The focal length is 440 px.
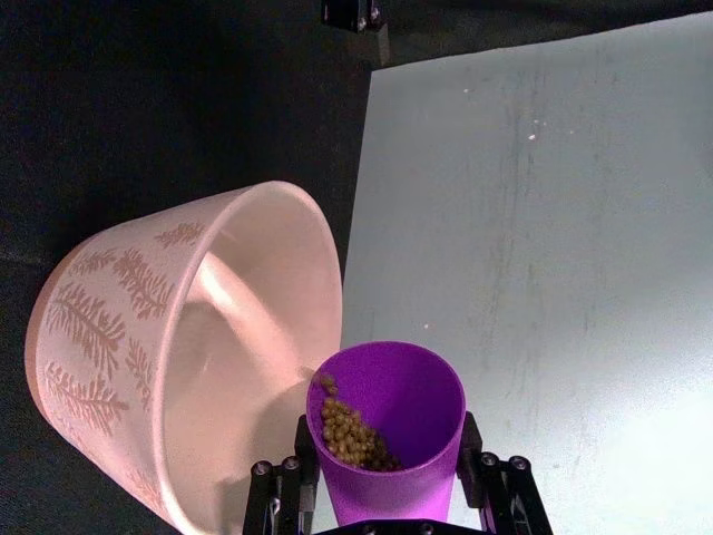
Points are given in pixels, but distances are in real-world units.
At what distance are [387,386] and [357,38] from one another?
0.15 metres

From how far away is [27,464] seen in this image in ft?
0.53

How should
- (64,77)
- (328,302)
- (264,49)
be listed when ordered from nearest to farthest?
(64,77)
(328,302)
(264,49)

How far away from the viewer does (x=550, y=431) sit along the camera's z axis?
0.63m

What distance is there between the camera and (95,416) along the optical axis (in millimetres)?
128

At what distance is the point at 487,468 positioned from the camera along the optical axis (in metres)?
0.14

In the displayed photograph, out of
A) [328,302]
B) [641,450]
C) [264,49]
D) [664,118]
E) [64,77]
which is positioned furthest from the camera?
[664,118]

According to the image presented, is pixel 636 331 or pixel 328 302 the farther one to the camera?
pixel 636 331

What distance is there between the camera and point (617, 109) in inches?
26.53

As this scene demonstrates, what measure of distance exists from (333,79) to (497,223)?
0.41 metres

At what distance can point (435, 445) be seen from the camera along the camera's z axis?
164 millimetres

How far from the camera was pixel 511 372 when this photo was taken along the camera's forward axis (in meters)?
0.66

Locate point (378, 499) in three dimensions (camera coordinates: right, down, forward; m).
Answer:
(0.007, 0.072, 0.135)

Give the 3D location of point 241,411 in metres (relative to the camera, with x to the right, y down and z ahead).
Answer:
(-0.058, 0.073, 0.221)

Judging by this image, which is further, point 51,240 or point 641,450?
point 641,450

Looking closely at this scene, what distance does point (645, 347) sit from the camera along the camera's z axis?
2.014ft

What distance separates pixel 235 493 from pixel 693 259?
691 mm

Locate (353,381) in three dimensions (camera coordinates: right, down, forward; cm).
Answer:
(-0.1, 4.2, 16.3)

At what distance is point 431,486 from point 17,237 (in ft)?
0.53

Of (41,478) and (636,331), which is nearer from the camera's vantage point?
(41,478)

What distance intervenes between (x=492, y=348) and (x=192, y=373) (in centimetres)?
54.4

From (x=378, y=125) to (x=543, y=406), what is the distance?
540 mm

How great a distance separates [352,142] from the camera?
438 millimetres
